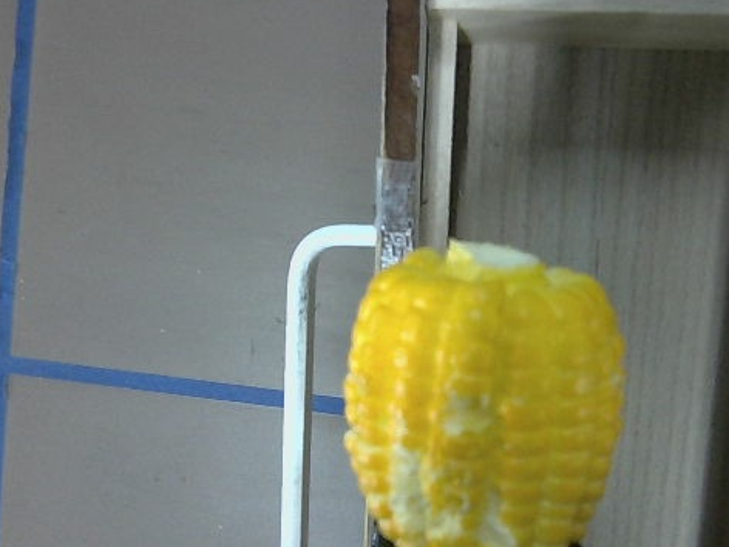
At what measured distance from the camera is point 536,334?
110mm

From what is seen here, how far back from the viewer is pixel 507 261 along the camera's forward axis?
0.123m

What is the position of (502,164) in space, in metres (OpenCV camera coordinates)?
(0.052, -0.041, 0.265)

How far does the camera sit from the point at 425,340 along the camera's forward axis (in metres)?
0.113

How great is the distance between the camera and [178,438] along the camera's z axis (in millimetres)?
417

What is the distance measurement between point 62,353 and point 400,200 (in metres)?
0.291

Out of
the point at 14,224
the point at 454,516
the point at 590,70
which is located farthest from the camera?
the point at 14,224

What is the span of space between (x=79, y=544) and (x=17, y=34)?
29.1 centimetres

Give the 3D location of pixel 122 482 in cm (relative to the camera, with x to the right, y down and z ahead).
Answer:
(-13.9, 12.1, 42.3)

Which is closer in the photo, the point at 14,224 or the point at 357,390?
the point at 357,390

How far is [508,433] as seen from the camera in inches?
4.31

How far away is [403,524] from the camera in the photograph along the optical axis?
0.383 feet

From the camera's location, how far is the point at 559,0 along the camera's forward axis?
8.31 inches

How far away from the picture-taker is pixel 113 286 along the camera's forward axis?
41.2cm

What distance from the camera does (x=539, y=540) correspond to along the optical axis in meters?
0.115

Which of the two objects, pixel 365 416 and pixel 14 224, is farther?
pixel 14 224

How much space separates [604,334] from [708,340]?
174mm

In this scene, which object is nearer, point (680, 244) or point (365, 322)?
point (365, 322)

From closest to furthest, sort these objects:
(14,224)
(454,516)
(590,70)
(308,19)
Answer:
1. (454,516)
2. (590,70)
3. (308,19)
4. (14,224)

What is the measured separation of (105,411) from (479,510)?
35.2 cm

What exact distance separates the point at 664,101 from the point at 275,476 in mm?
288

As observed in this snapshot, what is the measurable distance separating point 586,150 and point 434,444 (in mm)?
181

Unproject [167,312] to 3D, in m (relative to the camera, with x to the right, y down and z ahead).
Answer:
(-0.110, 0.022, 0.411)
